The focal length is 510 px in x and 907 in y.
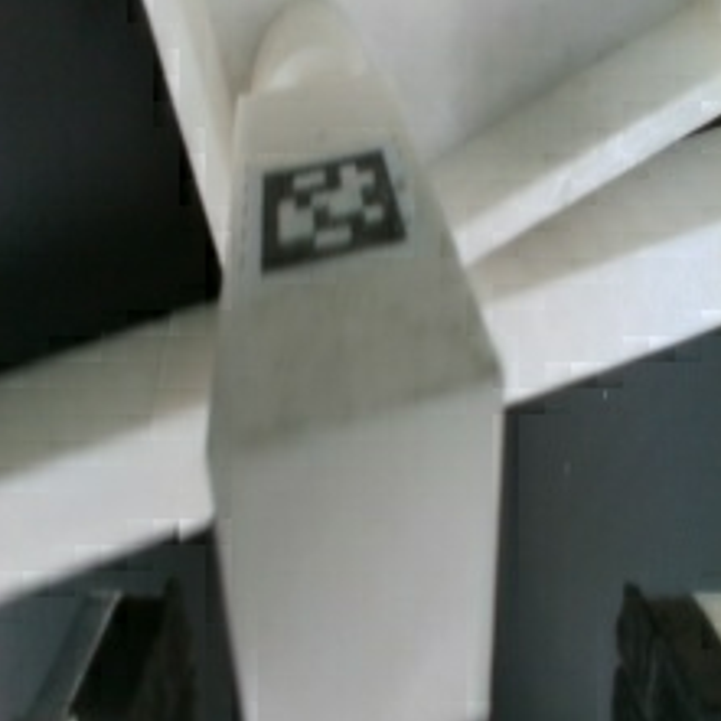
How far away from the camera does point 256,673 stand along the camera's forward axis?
6.0cm

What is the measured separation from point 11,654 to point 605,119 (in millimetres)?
224

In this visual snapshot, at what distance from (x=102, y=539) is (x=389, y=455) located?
119 mm

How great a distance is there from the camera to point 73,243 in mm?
149

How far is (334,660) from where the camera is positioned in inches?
2.43

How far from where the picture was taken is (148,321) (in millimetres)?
160

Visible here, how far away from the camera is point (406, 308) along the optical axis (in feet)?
0.202

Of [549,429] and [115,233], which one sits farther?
[549,429]

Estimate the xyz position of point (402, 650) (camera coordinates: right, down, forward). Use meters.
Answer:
(0.005, 0.020, 0.063)

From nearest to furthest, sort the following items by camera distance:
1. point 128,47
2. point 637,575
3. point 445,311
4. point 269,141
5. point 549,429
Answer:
point 445,311, point 269,141, point 128,47, point 549,429, point 637,575

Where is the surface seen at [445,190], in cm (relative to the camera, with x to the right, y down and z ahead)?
(2.4, -2.7, 14.4)

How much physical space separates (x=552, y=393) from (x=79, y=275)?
0.523 ft

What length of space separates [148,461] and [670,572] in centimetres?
22.3

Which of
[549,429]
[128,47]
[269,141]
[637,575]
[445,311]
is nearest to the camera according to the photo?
[445,311]

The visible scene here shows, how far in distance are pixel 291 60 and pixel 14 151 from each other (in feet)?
0.259

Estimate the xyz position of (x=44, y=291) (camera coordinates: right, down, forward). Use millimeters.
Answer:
(-93, -11, 153)

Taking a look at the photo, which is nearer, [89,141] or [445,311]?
[445,311]

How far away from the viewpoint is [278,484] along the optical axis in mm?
53

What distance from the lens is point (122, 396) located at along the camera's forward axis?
146 mm

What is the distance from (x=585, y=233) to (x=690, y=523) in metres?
0.129

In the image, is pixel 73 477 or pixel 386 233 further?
pixel 73 477

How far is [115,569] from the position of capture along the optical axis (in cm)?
19.0

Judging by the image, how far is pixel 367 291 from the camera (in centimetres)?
6.4
